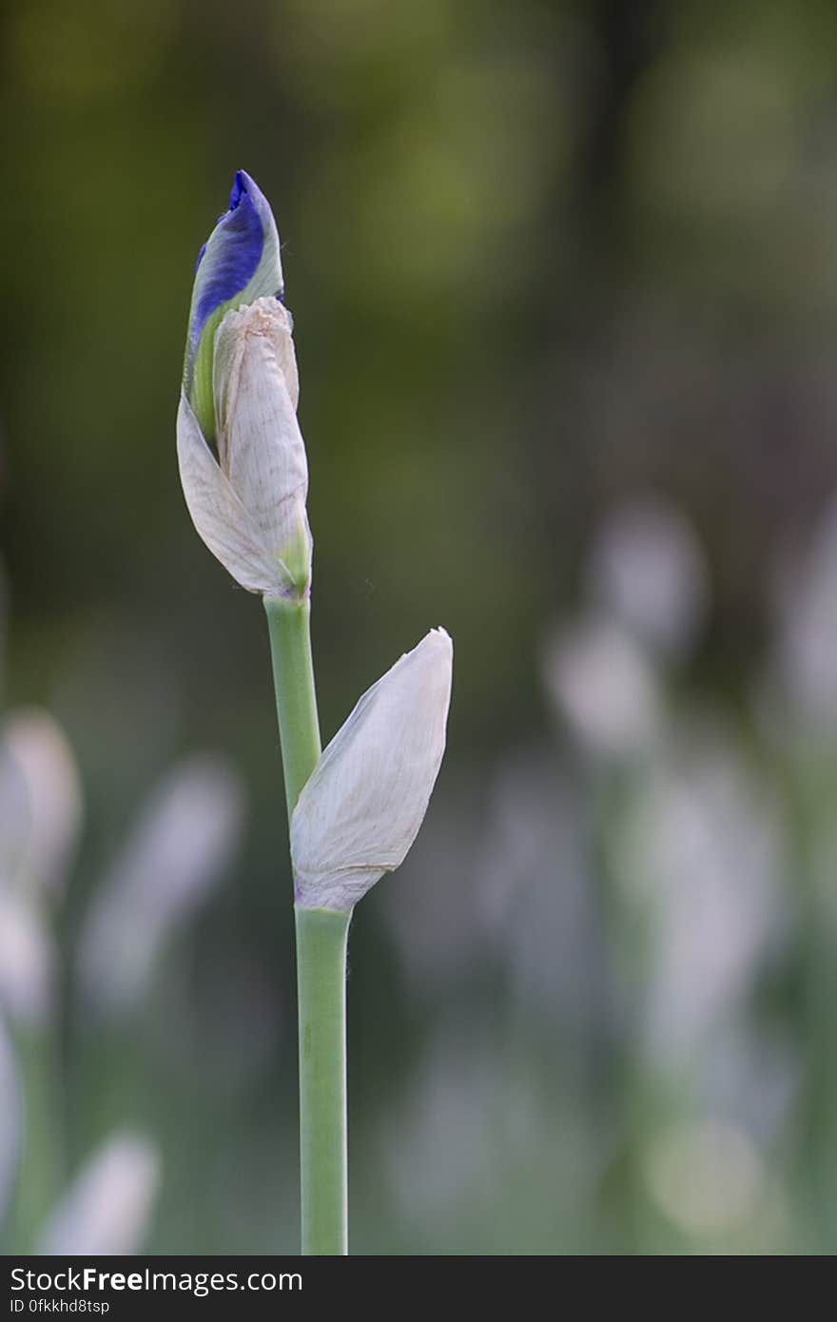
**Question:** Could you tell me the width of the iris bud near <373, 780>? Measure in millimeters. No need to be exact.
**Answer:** Somewhere near 18 mm.

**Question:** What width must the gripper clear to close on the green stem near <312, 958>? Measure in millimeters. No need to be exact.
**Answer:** 7 mm wide.

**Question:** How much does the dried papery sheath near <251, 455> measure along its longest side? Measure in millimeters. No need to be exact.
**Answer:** Looks like 45 mm.

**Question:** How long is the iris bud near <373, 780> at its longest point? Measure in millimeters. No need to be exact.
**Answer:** 49 mm or so.

